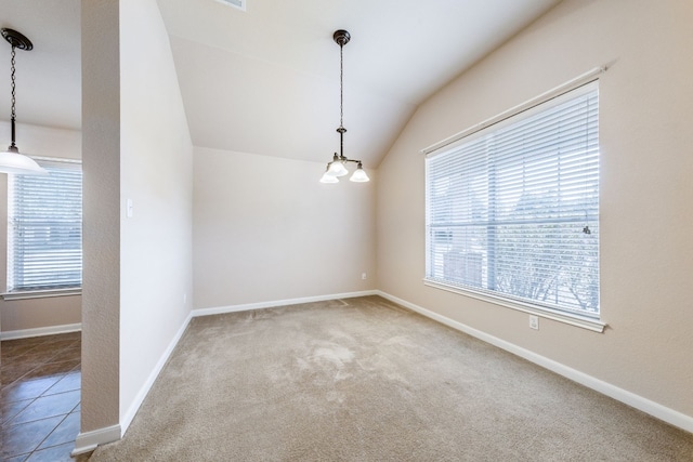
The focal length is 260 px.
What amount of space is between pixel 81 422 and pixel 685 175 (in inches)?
152

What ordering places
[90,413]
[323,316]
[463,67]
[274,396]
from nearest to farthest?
[90,413]
[274,396]
[463,67]
[323,316]

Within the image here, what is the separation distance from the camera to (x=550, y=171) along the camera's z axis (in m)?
2.30

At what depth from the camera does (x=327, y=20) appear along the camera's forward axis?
2.36m

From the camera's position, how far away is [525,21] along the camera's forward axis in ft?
7.77

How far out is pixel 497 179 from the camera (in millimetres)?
2797

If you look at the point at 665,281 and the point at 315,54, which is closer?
the point at 665,281

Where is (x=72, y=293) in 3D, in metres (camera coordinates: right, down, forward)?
(-3.44, 0.79, 3.22)

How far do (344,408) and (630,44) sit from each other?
10.6 ft

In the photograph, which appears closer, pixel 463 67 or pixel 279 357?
pixel 279 357

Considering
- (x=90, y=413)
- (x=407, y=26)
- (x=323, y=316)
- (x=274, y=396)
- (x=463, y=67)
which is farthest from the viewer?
(x=323, y=316)

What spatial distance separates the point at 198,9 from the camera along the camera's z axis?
2.27 m

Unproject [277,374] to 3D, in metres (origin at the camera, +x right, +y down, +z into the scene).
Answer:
(-0.60, 1.25, 2.22)

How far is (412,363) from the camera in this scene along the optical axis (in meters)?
2.41

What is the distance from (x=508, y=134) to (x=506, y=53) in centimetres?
81

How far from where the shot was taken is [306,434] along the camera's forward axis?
1549mm

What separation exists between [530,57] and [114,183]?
349cm

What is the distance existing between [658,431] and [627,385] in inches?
11.6

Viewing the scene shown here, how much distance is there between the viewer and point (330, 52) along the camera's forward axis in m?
2.77

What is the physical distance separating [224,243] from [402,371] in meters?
3.12

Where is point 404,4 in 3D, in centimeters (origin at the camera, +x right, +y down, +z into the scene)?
(50, -196, 222)

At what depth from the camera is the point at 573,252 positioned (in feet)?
7.07
